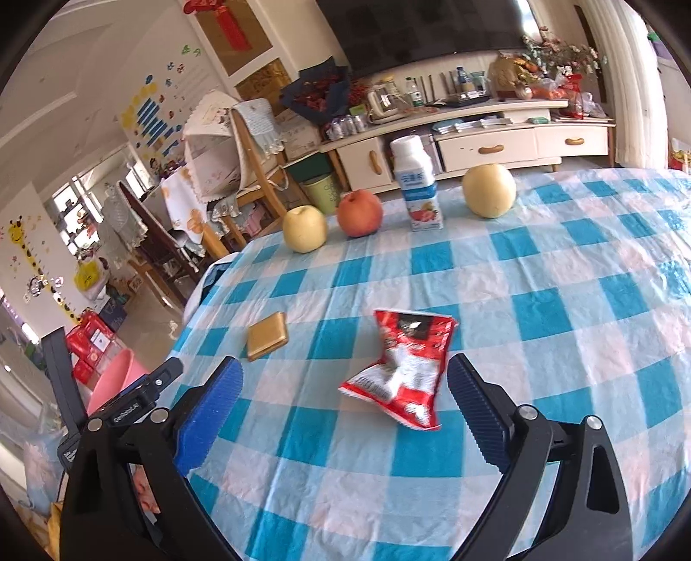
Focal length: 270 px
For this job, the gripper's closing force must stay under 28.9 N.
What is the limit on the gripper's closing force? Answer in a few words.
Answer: Under 28.9 N
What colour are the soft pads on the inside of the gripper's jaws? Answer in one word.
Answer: Blue
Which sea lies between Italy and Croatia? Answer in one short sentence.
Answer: The Adriatic Sea lies between Italy and Croatia.
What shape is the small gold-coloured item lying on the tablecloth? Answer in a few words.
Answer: A flat, rounded square
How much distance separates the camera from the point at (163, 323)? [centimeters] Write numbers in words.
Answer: One hundred seventy-two centimetres
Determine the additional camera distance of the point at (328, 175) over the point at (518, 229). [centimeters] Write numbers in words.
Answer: One hundred twenty-six centimetres
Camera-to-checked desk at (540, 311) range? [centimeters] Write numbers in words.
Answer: Twenty-one centimetres
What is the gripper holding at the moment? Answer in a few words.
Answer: Nothing, it is empty
